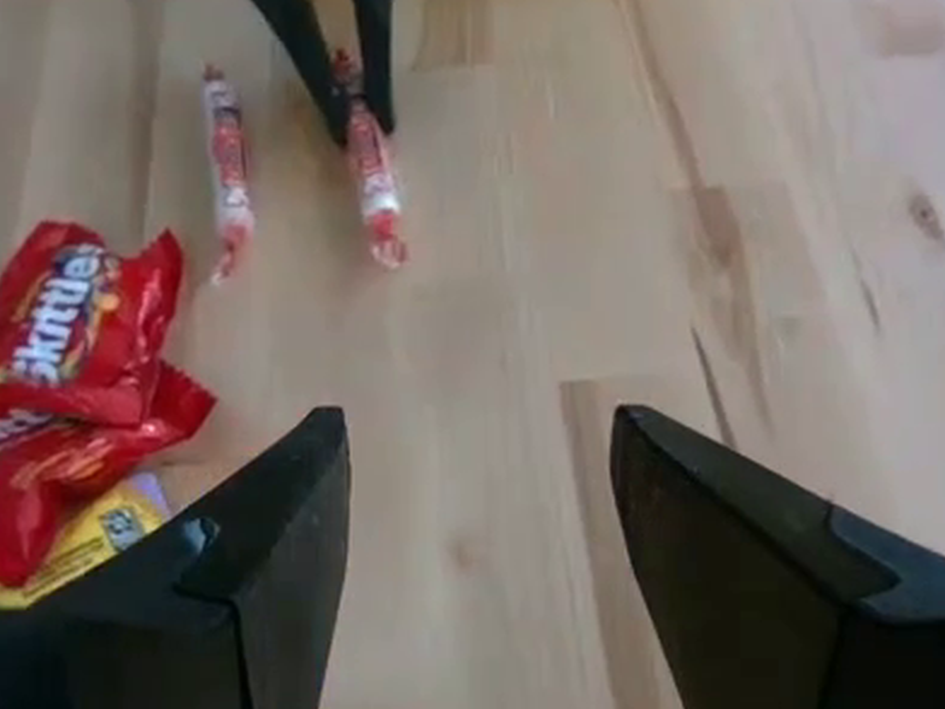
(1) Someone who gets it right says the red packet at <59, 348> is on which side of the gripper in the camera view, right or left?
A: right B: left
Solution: B
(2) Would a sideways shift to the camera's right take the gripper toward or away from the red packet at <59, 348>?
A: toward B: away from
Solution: B
